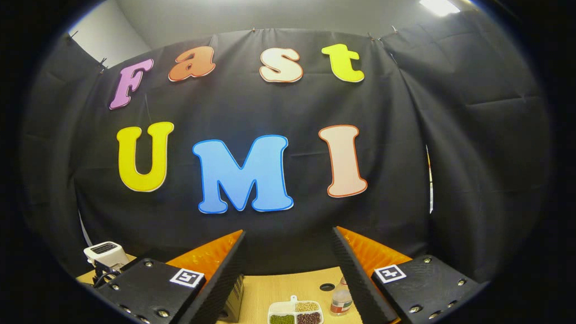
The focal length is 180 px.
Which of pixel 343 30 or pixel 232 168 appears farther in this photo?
pixel 343 30

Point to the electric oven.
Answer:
(234, 300)

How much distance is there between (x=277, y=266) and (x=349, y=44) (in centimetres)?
124.6

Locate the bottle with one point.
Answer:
[340,300]

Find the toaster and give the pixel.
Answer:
(104, 254)

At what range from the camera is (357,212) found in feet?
2.097

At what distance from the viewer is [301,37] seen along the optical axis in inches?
27.09

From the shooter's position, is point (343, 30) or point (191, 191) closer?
point (191, 191)

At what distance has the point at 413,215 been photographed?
0.632 metres

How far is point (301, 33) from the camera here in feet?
2.272

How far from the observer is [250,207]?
59.6 centimetres

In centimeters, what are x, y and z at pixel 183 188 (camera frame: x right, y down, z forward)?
(-38.2, 11.4, 57.0)

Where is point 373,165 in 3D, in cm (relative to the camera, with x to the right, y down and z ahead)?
(33.8, 1.6, 65.1)

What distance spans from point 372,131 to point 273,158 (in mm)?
420

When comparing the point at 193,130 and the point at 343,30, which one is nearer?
the point at 193,130

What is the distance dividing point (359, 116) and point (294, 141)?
0.304 meters

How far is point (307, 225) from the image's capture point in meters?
0.611

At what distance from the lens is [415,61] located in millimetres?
542

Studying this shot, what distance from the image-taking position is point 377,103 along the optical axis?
67.3 centimetres

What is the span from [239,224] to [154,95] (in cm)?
71.8
